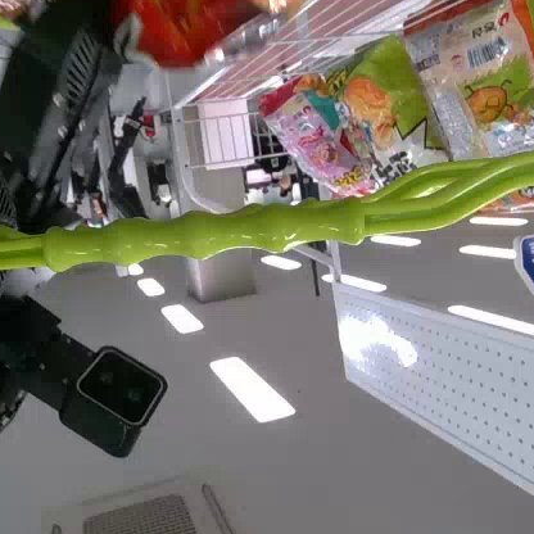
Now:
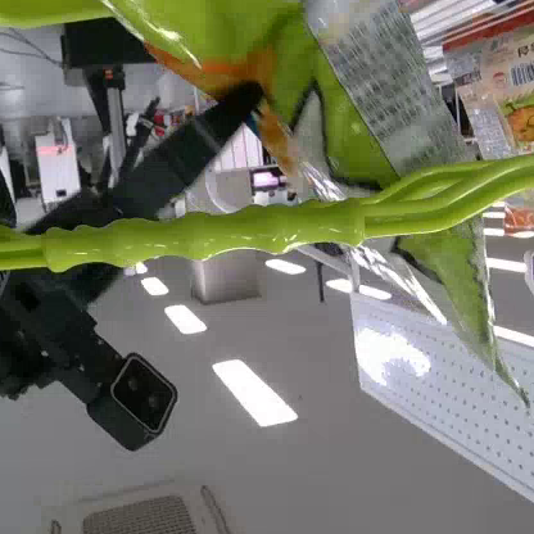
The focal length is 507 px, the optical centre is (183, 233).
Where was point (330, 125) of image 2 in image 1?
moved
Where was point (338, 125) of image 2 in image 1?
moved
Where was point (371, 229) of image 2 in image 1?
moved
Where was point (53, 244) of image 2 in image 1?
moved
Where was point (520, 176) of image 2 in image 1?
moved
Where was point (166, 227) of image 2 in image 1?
moved
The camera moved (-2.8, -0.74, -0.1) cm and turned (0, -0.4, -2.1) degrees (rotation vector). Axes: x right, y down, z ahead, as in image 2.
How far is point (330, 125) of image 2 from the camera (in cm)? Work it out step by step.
In image 1: it moved, so can't triangulate
Estimated depth ≈ 18.5 cm
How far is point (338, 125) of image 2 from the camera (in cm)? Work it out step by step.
In image 1: it moved, so can't triangulate
Estimated depth ≈ 18.2 cm
